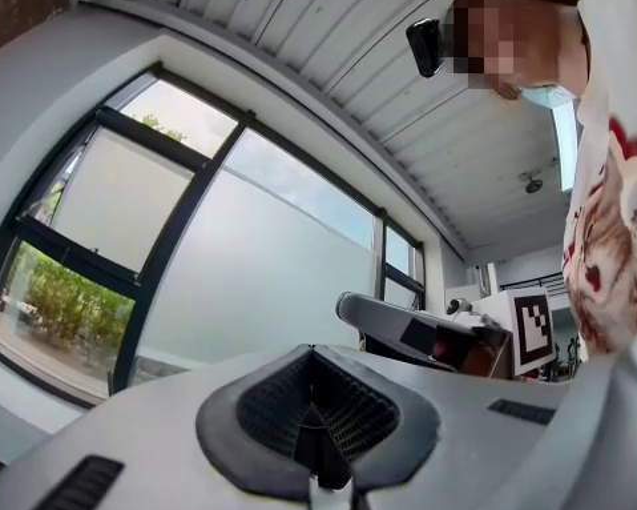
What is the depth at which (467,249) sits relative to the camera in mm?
3033

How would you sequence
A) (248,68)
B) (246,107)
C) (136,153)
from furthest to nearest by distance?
(246,107) > (248,68) > (136,153)

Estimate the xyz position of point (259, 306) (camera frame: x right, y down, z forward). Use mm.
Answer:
(-373, 337, 1248)

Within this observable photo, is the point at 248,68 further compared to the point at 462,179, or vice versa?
the point at 462,179

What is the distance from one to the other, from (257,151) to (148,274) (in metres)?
1.249

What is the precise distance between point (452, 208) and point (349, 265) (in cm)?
172.5

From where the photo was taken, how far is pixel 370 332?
141 mm

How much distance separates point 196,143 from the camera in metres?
1.206

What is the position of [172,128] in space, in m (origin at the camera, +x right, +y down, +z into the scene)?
(-1.069, -0.925, 1.107)

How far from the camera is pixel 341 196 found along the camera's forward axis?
6.574ft

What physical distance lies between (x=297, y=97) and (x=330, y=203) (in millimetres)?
977

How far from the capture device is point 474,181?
6.189ft

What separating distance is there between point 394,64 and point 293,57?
32.17 inches

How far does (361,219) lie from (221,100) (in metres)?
1.762

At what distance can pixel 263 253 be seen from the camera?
4.430ft

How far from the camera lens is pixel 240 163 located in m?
1.390

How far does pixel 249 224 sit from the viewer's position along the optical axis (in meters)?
1.332

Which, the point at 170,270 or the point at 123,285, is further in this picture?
the point at 170,270

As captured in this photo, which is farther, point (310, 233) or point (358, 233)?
point (358, 233)

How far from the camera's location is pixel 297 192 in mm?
1664

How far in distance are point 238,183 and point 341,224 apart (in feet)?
3.259

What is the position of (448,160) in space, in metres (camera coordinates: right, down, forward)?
(1.358, -0.954, 1.768)

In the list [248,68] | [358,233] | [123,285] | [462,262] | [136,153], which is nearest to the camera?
[123,285]
